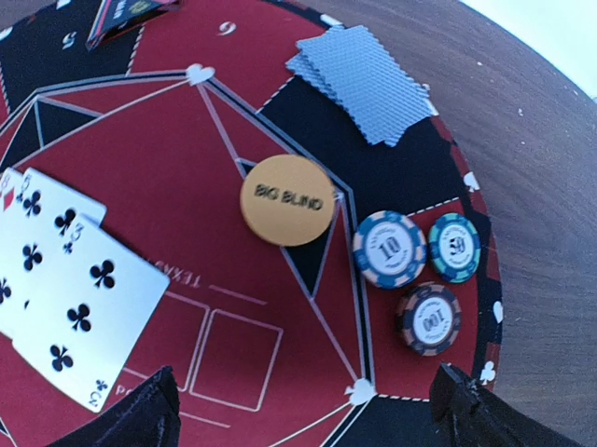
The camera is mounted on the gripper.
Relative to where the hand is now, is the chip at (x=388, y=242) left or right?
right
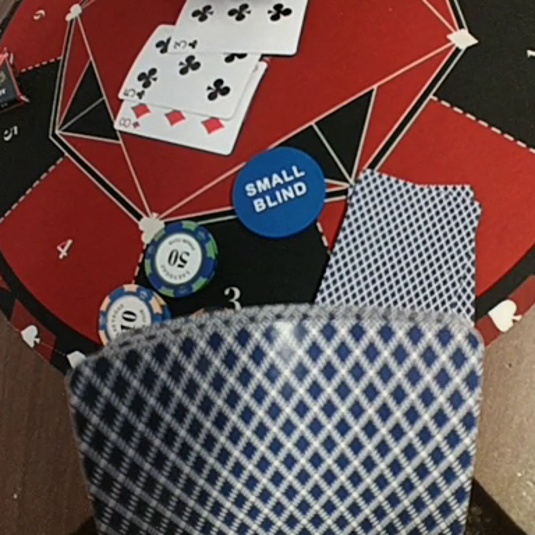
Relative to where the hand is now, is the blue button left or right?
left
